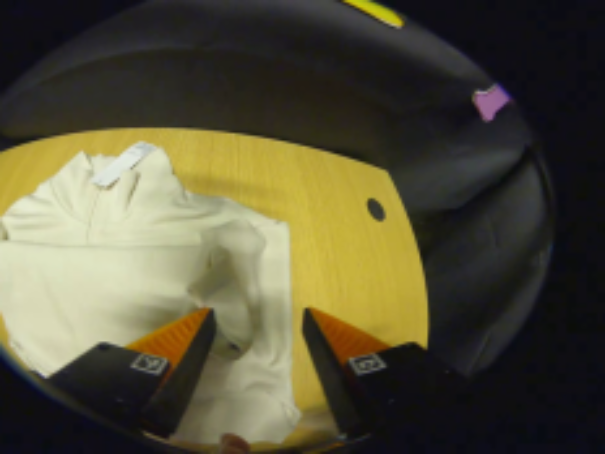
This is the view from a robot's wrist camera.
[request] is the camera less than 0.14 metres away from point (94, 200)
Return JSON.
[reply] {"value": false}
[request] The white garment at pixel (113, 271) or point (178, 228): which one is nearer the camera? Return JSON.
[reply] {"value": "white garment at pixel (113, 271)"}
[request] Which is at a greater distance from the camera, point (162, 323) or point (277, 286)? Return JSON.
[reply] {"value": "point (277, 286)"}
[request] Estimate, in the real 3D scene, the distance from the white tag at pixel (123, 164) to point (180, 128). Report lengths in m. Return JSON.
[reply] {"value_m": 0.14}
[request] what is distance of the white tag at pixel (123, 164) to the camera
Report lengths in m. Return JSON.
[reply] {"value_m": 0.22}
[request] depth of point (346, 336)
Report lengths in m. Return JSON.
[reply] {"value_m": 0.10}
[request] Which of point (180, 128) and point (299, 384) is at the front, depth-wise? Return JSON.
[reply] {"value": "point (299, 384)"}
